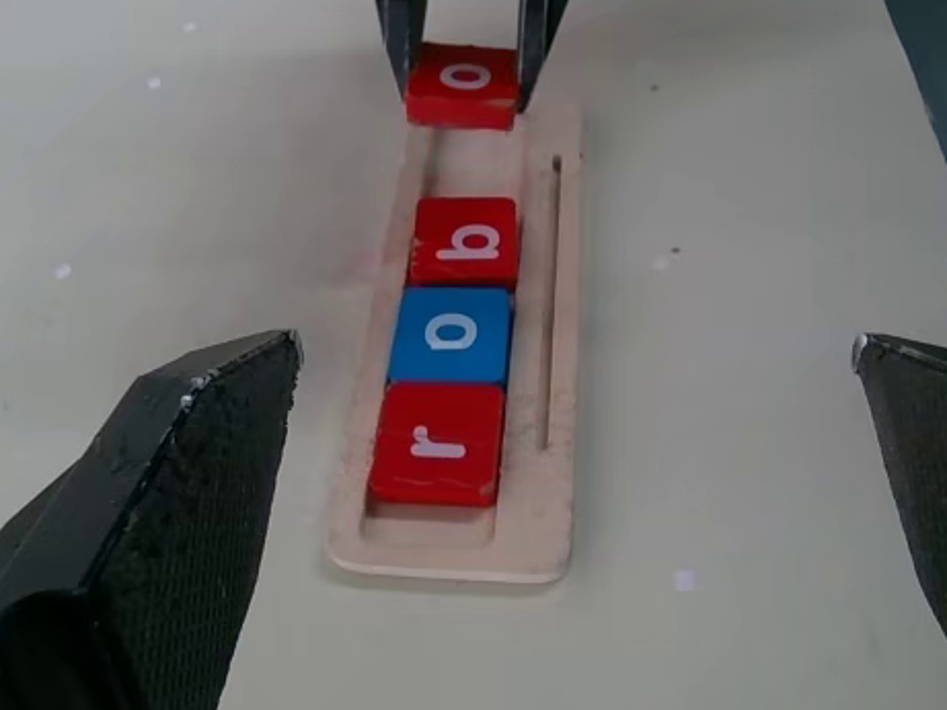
Operator: Depth-wise, which is further back, the wooden tray or the blue block at (452,331)?
Robot: the blue block
Operator: Could you work out the distance between the blue block at (452,331) and the wooden tray at (516,540)?
Robot: 58 millimetres
Operator: How wide must the gripper open to fit around the blue block at (452,331)?
Robot: 31 millimetres
